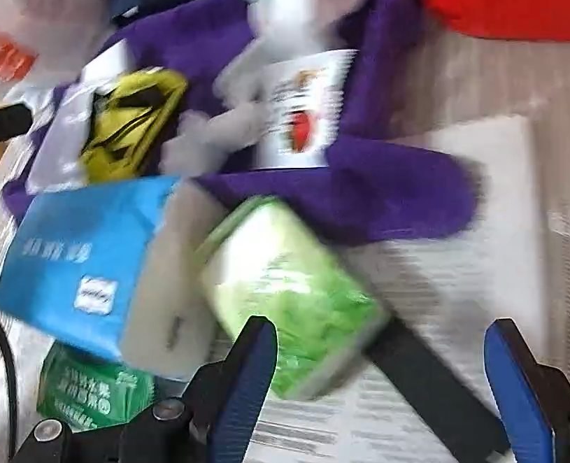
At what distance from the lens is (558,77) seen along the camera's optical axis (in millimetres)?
189

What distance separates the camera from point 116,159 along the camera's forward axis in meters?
0.291

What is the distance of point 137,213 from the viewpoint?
0.620ft

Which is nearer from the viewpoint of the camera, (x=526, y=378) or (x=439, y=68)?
(x=526, y=378)

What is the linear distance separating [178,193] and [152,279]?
0.131ft

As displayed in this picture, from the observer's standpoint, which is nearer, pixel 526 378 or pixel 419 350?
pixel 526 378

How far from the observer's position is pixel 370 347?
0.558 feet

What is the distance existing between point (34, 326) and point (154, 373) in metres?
0.086

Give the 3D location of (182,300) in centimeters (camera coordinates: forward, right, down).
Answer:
(18.9, -4.7, 3.1)

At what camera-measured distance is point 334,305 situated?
157mm

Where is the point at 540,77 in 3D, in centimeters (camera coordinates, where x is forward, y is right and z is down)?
(19.5, 13.8, -8.6)

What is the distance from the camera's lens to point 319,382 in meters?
0.164

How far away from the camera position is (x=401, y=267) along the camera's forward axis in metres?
0.181

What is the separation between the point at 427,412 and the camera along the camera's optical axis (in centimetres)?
14.6

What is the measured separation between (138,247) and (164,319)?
32 millimetres

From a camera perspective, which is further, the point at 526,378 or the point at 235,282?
the point at 235,282

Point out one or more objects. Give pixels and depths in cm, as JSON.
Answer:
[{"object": "black strap", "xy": [434, 405], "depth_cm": 14.6}, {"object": "towel", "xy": [373, 173], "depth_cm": 17.3}, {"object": "green tissue pack", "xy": [294, 291], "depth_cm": 16.6}]

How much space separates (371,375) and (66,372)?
197 millimetres
